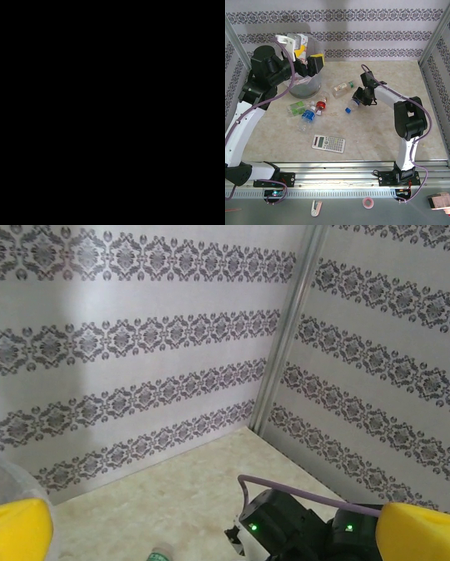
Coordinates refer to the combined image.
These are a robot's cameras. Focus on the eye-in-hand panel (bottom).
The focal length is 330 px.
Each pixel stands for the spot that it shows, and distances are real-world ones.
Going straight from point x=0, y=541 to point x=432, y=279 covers 75.4 centimetres.
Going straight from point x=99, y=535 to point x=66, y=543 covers 5.8 centimetres.
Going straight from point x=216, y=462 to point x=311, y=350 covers 37.7 centimetres.
